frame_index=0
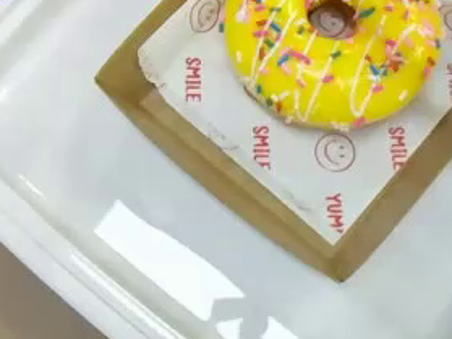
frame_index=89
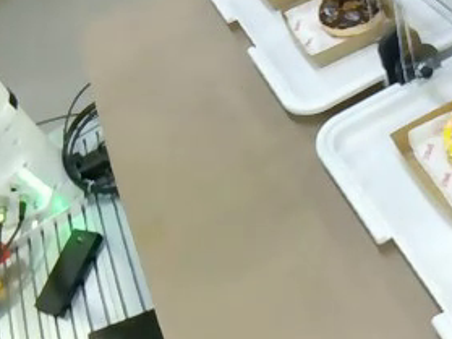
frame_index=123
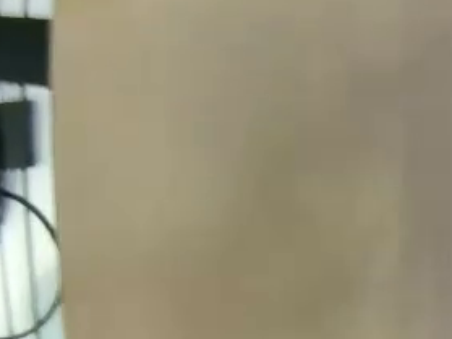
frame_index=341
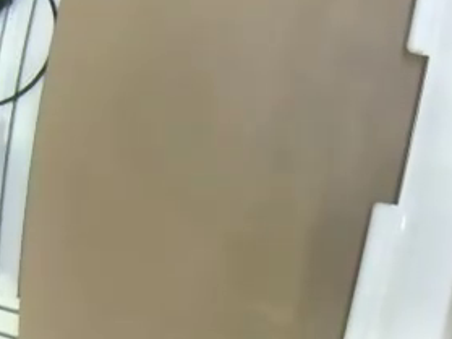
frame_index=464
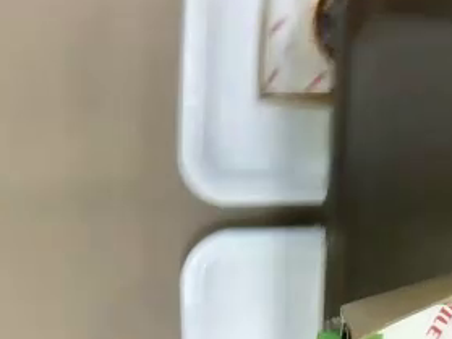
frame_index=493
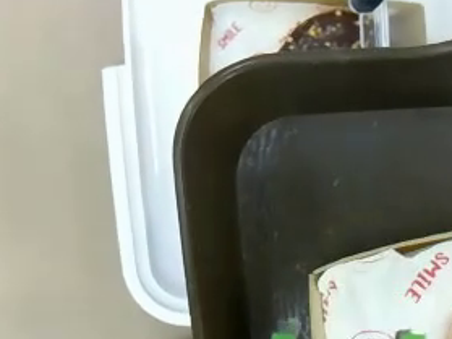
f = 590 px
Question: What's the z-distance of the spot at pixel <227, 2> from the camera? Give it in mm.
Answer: 384

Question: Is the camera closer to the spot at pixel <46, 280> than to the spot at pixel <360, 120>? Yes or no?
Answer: No

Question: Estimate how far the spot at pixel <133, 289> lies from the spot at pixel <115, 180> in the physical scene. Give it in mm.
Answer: 75

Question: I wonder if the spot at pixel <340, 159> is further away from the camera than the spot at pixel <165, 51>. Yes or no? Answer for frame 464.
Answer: No

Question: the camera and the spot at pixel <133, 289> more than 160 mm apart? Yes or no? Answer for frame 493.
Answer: Yes

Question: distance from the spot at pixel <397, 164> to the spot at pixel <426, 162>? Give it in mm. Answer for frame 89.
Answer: 32

